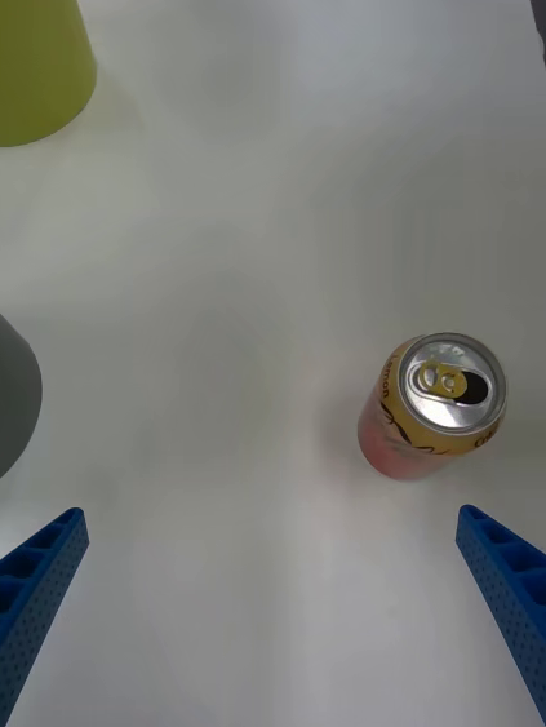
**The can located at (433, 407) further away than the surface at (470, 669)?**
no

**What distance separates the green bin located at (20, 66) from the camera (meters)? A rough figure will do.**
approx. 0.42 meters

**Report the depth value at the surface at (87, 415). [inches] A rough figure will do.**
approx. 15 inches

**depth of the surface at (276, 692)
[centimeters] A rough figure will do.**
approx. 31 centimeters

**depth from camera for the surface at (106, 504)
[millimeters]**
approx. 356 millimeters

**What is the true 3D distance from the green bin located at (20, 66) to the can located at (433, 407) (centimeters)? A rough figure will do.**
approx. 42 centimeters

